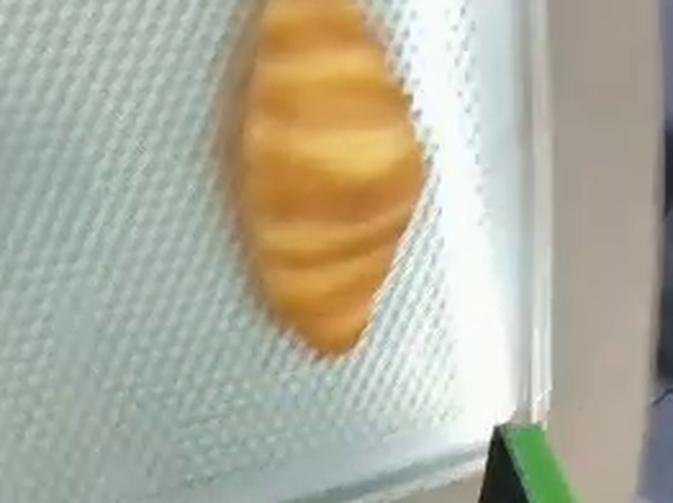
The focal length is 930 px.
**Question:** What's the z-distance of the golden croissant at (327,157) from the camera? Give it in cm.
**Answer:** Approx. 31.8 cm

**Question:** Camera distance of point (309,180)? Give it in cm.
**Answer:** Approx. 32.1 cm

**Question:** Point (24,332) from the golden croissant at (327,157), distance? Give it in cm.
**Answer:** Approx. 13.0 cm

